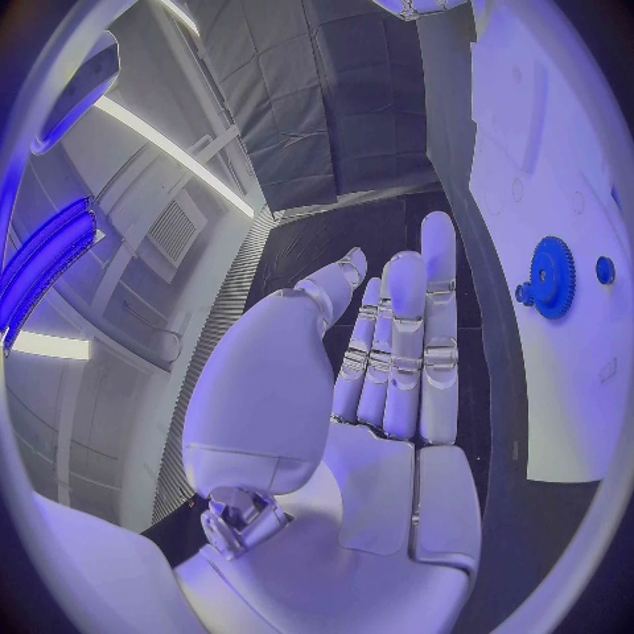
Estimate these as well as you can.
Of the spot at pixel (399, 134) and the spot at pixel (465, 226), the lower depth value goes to the spot at pixel (465, 226).
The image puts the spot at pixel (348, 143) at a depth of 939 mm.
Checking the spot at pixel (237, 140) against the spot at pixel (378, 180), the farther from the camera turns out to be the spot at pixel (237, 140).
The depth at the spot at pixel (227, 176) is 2158 mm.
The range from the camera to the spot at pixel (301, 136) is 933 mm.
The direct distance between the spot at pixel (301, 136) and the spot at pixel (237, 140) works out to 2122 mm.
